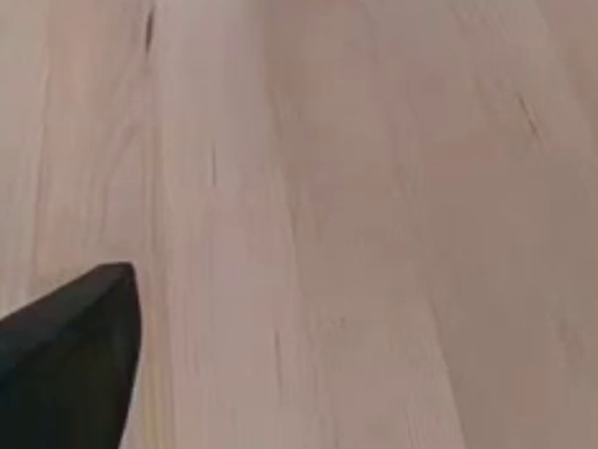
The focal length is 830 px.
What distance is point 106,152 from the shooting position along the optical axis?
333mm

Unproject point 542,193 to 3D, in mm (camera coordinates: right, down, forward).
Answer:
(102, -13, 344)

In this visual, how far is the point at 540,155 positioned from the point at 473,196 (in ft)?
0.135

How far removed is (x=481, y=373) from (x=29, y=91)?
212 mm

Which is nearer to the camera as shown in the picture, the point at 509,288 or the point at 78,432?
the point at 78,432

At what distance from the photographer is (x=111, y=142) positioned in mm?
336

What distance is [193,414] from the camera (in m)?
0.278

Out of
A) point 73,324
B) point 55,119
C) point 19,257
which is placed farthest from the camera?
point 55,119

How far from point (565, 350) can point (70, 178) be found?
0.197m

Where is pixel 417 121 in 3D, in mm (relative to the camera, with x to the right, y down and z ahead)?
(52, -45, 359)

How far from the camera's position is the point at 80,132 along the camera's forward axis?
1.107ft

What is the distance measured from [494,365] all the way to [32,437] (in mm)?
239

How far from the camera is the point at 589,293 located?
0.319m

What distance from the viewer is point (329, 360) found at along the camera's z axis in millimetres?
294

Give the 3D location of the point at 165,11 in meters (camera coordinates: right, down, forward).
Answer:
(-0.061, -0.098, 0.380)

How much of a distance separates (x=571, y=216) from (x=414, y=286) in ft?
0.256

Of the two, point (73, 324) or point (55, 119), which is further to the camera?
point (55, 119)

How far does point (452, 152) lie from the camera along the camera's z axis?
35.2 centimetres

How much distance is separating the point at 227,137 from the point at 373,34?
0.094 metres

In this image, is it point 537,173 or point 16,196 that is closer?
point 16,196

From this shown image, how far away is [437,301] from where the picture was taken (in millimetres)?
311

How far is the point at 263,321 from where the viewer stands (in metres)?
0.299

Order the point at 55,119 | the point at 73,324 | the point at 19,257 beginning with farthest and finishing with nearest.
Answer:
the point at 55,119, the point at 19,257, the point at 73,324
